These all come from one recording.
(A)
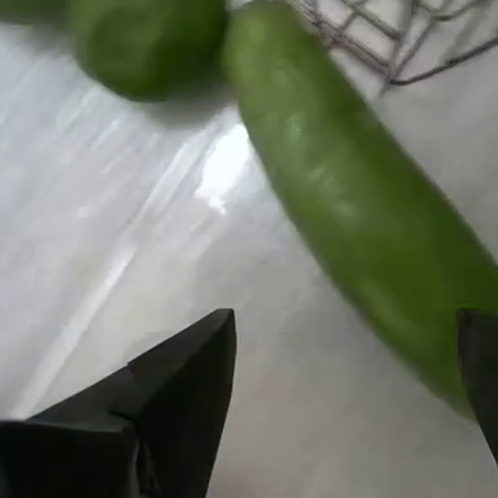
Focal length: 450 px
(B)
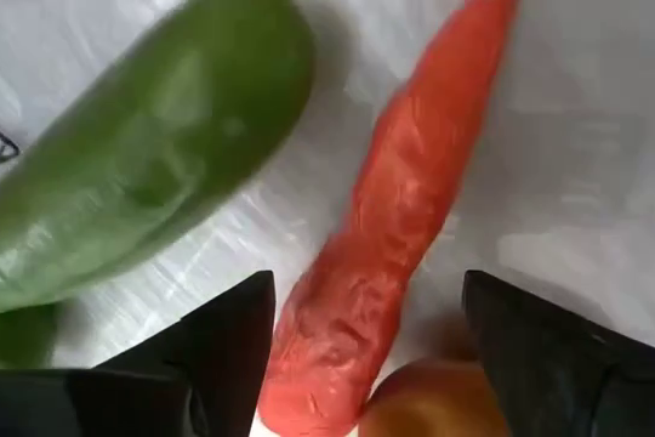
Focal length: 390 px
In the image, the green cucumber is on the left.
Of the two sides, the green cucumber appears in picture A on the right.
